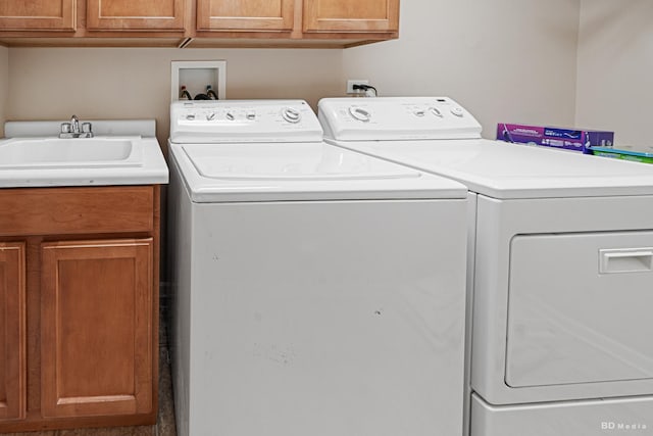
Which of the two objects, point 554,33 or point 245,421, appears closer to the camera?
point 245,421

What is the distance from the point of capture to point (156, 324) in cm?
200

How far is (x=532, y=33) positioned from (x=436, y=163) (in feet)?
5.12

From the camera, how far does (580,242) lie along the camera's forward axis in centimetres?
157

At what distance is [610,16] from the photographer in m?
2.99

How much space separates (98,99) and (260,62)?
64cm

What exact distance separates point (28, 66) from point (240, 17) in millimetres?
852

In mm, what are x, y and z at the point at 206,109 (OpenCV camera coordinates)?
(-424, -383, 2602)

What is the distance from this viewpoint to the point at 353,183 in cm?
155

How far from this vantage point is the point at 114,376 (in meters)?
1.98

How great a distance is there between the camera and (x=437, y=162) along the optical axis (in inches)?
75.9

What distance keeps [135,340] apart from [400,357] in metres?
0.79

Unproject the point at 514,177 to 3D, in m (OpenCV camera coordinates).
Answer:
(0.42, -0.09, 1.63)

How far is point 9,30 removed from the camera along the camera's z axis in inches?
91.1

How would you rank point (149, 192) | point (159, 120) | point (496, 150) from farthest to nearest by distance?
point (159, 120) > point (496, 150) > point (149, 192)

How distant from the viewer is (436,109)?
2.78 metres

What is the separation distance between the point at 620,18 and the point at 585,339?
178 centimetres

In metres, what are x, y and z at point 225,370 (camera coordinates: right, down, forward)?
(-0.20, 0.31, 1.49)

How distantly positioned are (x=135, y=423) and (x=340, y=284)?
2.95 ft

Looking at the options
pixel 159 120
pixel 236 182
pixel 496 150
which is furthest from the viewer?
pixel 159 120

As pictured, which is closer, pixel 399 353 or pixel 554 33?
pixel 399 353

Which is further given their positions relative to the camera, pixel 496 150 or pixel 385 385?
pixel 496 150

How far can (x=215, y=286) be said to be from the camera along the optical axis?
1.47 meters
